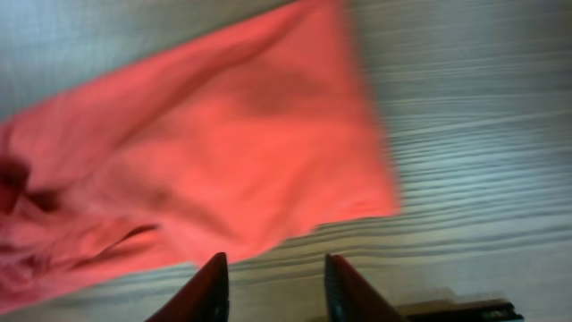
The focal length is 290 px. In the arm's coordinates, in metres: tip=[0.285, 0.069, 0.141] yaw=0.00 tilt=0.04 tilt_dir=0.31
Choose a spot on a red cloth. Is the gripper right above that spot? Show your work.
Red cloth: pixel (191, 159)
Spot straight below the gripper: (277, 133)
Gap right in the image ≈ -0.068 m
Gap up in the image ≈ -0.022 m
Image right, in the arm's axes = (cos(yaw), sin(yaw)) = (cos(0.00), sin(0.00)) = (1.000, 0.000)
Image up, in the arm's axes = (-sin(yaw), cos(yaw)) = (0.000, 1.000)
Move = gap right × image right + gap up × image up = -0.068 × (1.000, 0.000) + (-0.022) × (0.000, 1.000) = (-0.068, -0.022) m
Target = tip + move = (0.285, 0.069) + (-0.068, -0.022) = (0.217, 0.047) m
Length of the move = √((-0.068)² + (-0.022)²) = 0.071 m
Lined up (within 0.02 m)? 0.071 ≥ 0.02, so no
